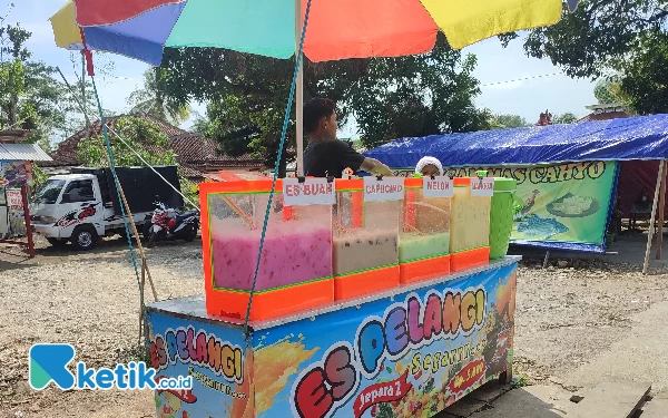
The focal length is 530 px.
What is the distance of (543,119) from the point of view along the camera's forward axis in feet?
47.9

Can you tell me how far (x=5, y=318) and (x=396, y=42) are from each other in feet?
18.3

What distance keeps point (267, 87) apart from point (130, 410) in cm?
1414

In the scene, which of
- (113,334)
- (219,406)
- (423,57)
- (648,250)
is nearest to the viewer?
(219,406)

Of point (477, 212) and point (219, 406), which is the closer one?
point (219, 406)

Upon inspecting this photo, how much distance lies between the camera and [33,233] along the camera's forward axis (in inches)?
580

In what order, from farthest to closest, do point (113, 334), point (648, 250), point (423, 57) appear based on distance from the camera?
point (423, 57)
point (648, 250)
point (113, 334)

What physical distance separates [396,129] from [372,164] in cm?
1464

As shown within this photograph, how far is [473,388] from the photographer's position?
3.67 m

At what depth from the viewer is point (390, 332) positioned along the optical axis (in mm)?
2900

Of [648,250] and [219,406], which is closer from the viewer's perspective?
[219,406]

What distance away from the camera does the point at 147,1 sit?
8.47 feet

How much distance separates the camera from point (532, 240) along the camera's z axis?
1012 centimetres

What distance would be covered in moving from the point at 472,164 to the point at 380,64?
7.05m

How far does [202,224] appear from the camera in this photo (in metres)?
2.46

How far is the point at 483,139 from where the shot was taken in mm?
11336

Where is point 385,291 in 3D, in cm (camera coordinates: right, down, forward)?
(28, 45, 286)

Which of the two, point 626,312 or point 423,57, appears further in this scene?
point 423,57

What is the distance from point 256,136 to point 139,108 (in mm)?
22212

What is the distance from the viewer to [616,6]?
1673 centimetres

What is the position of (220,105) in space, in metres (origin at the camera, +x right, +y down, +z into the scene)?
(-4.05, -3.71, 18.89)

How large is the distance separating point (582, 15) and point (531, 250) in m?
9.58

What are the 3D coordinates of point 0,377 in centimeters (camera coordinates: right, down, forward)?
(-272, 137, 431)
